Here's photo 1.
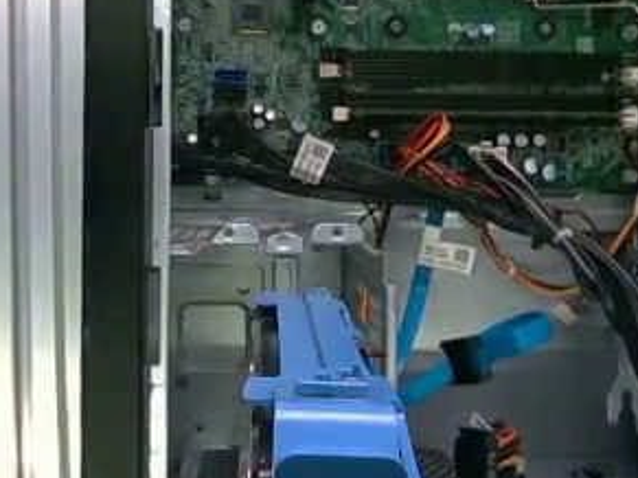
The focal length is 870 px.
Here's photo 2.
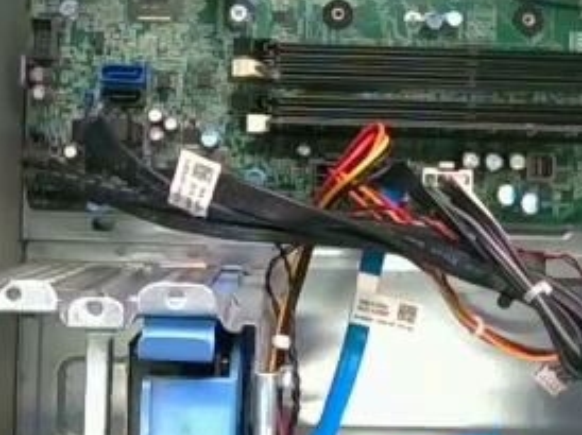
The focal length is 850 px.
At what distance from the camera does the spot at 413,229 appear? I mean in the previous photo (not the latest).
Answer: 18 inches
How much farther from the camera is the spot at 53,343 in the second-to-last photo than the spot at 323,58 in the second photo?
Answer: 5 inches
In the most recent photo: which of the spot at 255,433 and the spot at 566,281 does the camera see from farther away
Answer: The spot at 566,281
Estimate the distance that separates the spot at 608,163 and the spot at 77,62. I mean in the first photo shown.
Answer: 11 inches
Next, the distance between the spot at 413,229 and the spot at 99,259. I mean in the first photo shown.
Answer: 8 inches
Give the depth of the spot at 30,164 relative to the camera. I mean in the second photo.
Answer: 12 inches
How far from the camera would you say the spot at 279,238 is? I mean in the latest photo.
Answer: 10 inches
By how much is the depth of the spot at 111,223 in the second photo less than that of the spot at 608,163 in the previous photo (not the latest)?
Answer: 4 inches
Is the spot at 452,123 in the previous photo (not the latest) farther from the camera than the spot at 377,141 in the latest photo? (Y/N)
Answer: Y
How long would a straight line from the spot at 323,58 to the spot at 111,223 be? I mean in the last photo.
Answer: 4 inches
